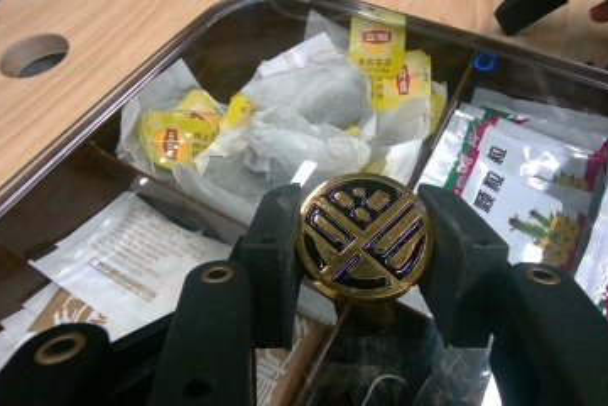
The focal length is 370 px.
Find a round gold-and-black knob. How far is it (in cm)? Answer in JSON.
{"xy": [363, 234], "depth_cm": 7.8}
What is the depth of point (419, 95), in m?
0.178
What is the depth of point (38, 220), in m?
0.143
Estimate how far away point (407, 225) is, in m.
0.079
